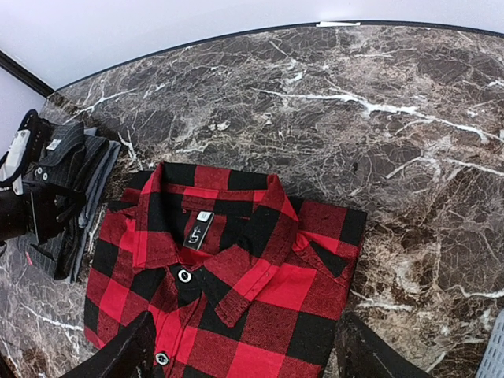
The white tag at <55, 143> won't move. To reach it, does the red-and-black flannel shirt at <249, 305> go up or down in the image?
up
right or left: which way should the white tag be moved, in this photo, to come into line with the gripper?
right
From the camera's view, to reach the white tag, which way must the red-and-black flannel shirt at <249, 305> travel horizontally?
left
